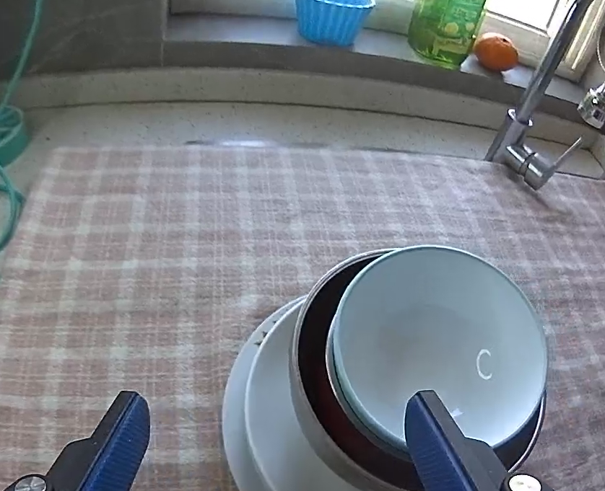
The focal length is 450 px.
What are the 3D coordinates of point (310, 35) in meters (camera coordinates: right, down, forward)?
(0.014, -0.282, 0.549)

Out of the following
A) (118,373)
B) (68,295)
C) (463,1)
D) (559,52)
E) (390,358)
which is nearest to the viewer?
(390,358)

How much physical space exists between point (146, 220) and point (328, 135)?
10.82 inches

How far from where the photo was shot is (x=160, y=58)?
0.51 m

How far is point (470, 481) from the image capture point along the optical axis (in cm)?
7.5

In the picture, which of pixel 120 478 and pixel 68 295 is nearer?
pixel 120 478

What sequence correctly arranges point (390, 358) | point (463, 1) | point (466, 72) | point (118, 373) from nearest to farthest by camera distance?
point (390, 358) < point (118, 373) < point (463, 1) < point (466, 72)

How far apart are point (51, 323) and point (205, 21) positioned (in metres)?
0.46

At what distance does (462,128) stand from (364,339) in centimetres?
53.8

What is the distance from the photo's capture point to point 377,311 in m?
0.21

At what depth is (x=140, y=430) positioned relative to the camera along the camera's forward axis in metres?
0.10

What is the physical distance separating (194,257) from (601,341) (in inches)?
15.96

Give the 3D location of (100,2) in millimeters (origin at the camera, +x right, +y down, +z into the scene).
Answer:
(-234, -298, 435)

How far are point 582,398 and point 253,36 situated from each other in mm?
556

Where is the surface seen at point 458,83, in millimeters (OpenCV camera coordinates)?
(232, -242, 602)

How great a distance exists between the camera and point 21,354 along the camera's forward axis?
0.26 metres

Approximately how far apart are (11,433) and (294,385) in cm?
19.8

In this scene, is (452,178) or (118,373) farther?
(452,178)

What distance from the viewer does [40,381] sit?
257mm

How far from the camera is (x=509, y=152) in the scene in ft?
1.68

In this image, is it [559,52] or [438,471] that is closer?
[438,471]

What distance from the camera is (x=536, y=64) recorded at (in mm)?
693

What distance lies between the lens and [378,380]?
19.2cm
